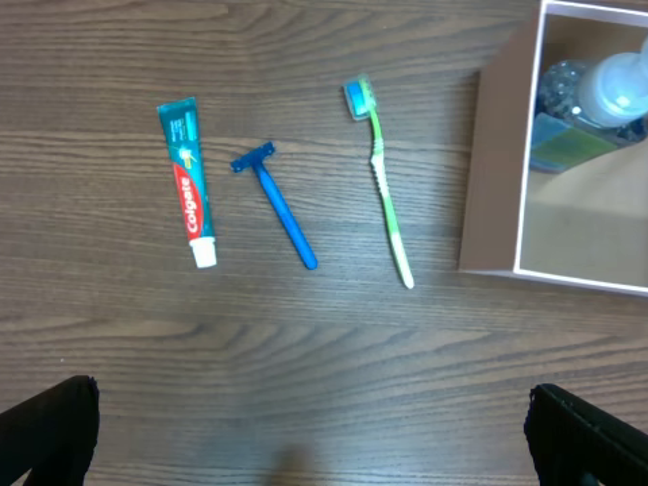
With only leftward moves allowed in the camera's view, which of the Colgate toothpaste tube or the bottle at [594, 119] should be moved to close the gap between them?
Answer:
the bottle
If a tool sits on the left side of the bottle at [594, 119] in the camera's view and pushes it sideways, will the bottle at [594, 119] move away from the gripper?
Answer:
yes
